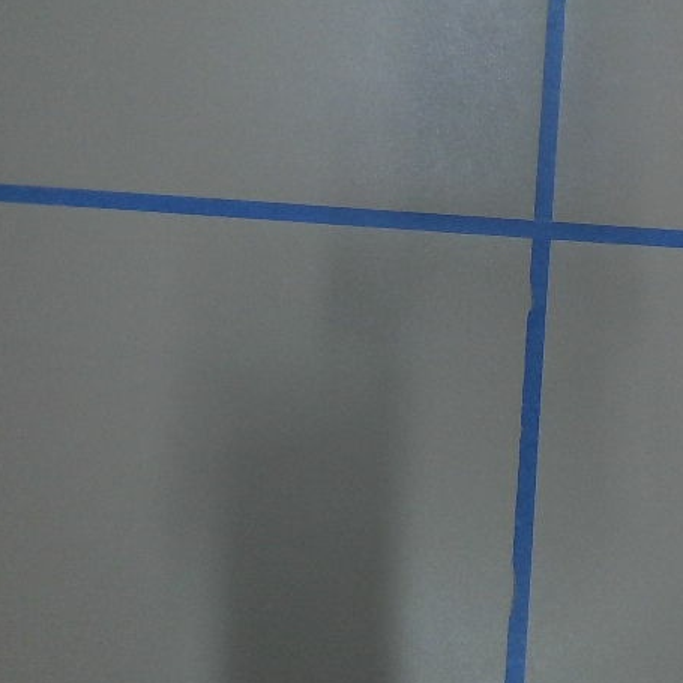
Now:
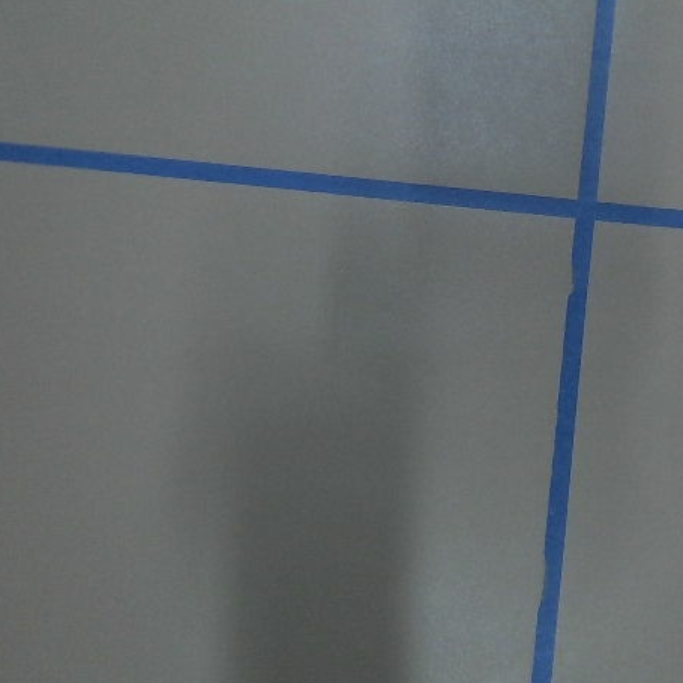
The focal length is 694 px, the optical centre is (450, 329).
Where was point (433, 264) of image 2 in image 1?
[396, 287]
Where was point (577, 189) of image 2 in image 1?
[532, 211]
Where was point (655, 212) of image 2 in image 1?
[608, 229]
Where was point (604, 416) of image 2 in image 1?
[566, 428]
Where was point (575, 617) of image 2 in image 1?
[545, 625]
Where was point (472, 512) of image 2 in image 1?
[441, 526]
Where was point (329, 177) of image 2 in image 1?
[295, 207]
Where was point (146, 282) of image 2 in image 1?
[120, 313]
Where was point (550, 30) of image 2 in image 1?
[502, 60]
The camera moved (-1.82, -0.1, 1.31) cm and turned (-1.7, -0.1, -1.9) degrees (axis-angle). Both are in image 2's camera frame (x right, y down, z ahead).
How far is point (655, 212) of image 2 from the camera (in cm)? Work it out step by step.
Same point in image 1: (608, 229)
Lens distortion: small
With the camera's turn undone = (608, 229) rotated by (1.7, 0.1, 1.9) degrees = (614, 213)
Disparity in x = 614 − 655 = -41 px
Pixels from centre = 614 − 450 = 164 px
Depth = (focal length × move right − pixels from centre × move ahead) / disparity = (694 × (-1.82) − 164 × 1.31) / (-41) = (-1263.08 − 214.84) / (-41) = -1477.92 / (-41) = 36.0 cm
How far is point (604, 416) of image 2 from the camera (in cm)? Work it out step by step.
Same point in image 1: (566, 428)
Lens distortion: small
With the camera's turn undone = (566, 428) rotated by (1.7, 0.1, 1.9) degrees = (564, 411)
Disparity in x = 564 − 604 = -40 px
Pixels from centre = 564 − 450 = 114 px
Depth = (focal length × move right − pixels from centre × move ahead) / disparity = (694 × (-1.82) − 114 × 1.31) / (-40) = (-1263.08 − 149.34) / (-40) = -1412.42 / (-40) = 35.3 cm
